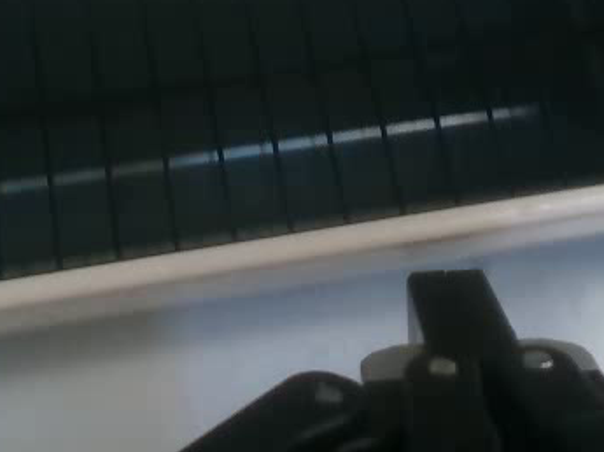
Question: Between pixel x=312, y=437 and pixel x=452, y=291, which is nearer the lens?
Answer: Pixel x=312, y=437

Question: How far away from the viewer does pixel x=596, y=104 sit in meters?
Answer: 0.464 meters

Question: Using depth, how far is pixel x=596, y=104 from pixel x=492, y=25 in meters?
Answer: 0.058 meters

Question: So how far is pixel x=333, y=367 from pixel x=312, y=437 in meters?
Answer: 0.309 meters

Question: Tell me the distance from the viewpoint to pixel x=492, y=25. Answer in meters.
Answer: 0.479 meters

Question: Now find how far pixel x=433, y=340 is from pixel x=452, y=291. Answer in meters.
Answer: 0.018 meters

